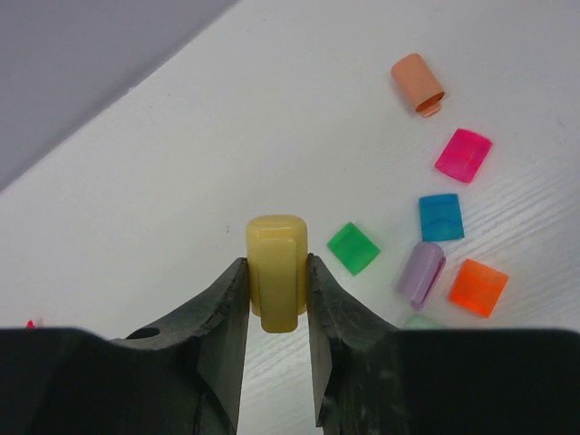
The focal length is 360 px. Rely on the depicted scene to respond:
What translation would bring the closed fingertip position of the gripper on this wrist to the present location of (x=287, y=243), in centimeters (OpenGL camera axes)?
(0.4, 1.1, 1.6)

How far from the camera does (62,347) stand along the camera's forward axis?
0.109 ft

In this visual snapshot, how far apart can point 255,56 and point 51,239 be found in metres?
0.282

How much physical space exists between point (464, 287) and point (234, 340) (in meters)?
0.181

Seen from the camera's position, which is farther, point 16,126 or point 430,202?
point 16,126

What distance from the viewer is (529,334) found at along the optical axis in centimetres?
3.4

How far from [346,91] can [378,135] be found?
47 millimetres

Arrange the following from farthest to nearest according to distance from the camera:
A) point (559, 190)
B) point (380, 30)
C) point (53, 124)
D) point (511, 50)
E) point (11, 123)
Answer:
point (53, 124) > point (11, 123) > point (380, 30) > point (511, 50) > point (559, 190)

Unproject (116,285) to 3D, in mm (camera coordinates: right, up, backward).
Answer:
(-165, -61, -335)

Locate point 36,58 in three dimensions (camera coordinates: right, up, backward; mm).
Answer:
(-217, 137, -301)

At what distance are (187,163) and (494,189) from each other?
0.253 metres

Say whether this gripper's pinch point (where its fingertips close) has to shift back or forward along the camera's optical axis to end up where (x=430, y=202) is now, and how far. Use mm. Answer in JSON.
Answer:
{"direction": "forward", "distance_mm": 95}

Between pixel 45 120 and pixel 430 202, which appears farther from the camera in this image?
pixel 45 120

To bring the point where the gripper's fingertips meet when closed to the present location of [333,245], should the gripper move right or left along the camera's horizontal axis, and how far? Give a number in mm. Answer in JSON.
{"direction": "right", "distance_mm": 35}

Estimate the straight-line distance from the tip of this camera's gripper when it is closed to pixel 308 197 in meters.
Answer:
0.143

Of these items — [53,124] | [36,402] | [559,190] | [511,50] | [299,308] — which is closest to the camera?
[36,402]

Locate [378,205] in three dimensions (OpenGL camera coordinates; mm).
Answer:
(64, 11, -266)

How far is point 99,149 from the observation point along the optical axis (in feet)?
1.222

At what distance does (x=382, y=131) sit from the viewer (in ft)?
0.901

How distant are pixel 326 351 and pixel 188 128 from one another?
31.2 centimetres

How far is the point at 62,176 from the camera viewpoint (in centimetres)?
38.4

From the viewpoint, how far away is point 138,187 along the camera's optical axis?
1.135 feet

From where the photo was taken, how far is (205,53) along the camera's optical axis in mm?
347

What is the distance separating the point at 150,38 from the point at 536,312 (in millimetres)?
383

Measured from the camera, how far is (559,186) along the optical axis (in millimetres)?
229

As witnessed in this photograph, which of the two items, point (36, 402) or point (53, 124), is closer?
point (36, 402)

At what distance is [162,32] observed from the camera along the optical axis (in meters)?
0.335
